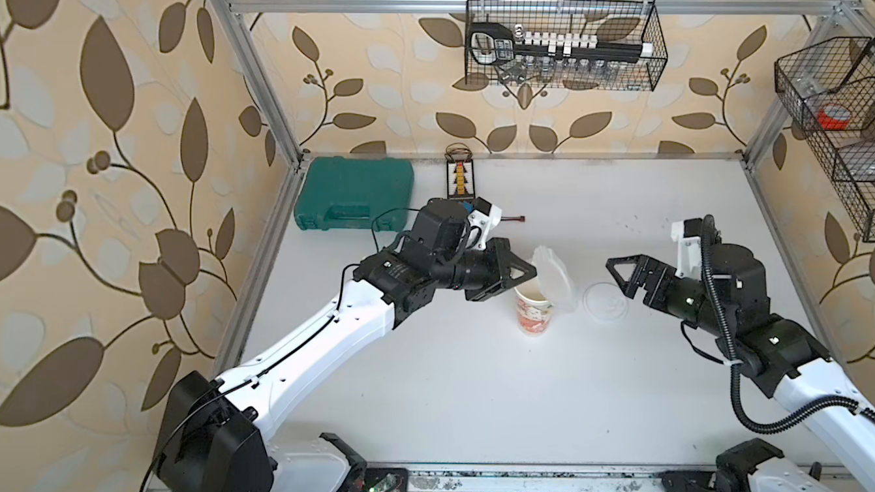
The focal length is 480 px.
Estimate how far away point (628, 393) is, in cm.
89.3
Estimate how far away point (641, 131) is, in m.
1.217
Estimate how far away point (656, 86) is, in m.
0.902
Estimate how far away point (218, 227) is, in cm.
96.6
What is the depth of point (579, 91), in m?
1.140
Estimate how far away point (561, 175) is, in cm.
122.0
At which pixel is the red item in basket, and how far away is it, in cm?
(828, 122), 83.2 cm
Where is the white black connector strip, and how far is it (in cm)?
(540, 41), 83.1 cm
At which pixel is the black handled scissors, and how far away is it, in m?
(497, 31), 0.817 m
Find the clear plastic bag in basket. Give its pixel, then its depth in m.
(865, 158), 0.806 m
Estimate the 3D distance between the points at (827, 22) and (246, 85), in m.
1.224
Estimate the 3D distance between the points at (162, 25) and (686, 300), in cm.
93.0
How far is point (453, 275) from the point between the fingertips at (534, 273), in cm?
15.8
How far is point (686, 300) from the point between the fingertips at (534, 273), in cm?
22.2
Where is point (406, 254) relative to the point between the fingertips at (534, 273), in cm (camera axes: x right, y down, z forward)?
-17.7, -4.4, -13.3
